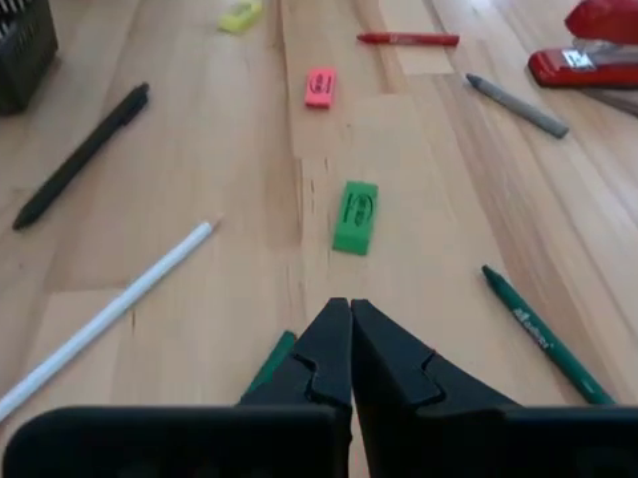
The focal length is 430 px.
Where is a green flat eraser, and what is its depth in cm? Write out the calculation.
Position in the image: (355, 217)
Edge pixels: (338, 214), (373, 220)
Span in the image = √((373 - 338)² + (220 - 214)²) = 36 px
Physical span ≈ 2.0 cm
Distance from the camera = focal length × physical span / span in the image = 430 × 2.0 / 36 = 23.9 cm
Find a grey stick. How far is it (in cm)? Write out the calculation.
Position in the image: (517, 106)
Edge pixels: (465, 75), (565, 133)
Span in the image = √((565 - 465)² + (133 - 75)²) = 116 px
Physical span ≈ 8.7 cm
Distance from the camera = focal length × physical span / span in the image = 430 × 8.7 / 116 = 32.2 cm
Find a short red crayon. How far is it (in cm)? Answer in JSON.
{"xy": [408, 39], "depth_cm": 36.9}
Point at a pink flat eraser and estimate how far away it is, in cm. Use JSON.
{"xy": [319, 88], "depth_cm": 32.4}
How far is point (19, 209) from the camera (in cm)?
25.8
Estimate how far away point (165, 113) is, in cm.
31.4
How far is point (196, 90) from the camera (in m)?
0.330
